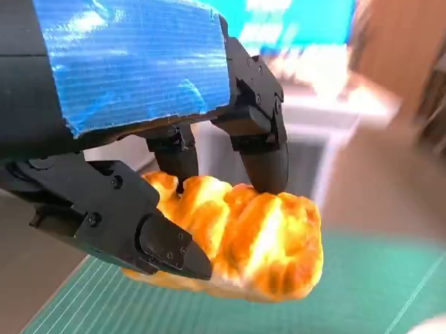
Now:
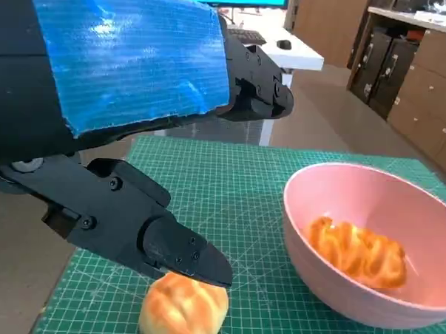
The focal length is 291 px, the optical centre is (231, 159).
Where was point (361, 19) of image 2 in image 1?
[433, 65]
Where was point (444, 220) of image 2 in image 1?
out of view
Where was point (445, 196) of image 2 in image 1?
out of view
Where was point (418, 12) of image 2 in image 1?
out of view
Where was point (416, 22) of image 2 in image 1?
out of view
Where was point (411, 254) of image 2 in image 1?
out of view
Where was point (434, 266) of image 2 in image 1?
out of view
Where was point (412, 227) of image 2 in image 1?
out of view
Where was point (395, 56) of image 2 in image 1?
out of view
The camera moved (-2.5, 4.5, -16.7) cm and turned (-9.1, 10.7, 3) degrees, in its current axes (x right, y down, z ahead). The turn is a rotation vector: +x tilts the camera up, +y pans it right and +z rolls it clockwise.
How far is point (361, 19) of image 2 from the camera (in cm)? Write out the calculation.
In image 1: (433, 65)
Lens distortion: small
Corrected for the turn = (433, 65) rotated by (9.1, -10.7, -3) degrees = (365, 15)
Shift in x = 365 − 361 = 4 px, too small to triangulate
Estimated depth ≈ 316.4 cm
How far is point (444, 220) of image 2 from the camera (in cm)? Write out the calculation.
In image 1: out of view, so can't triangulate
Estimated depth ≈ 30.6 cm
